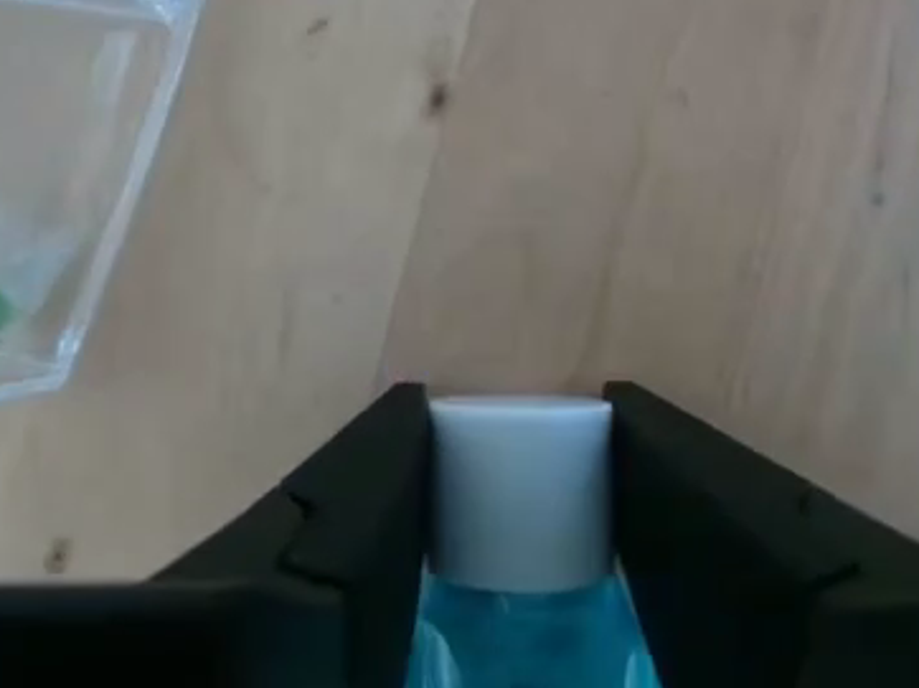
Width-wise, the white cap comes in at 1.9 centimeters.
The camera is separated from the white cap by 8.7 centimeters.
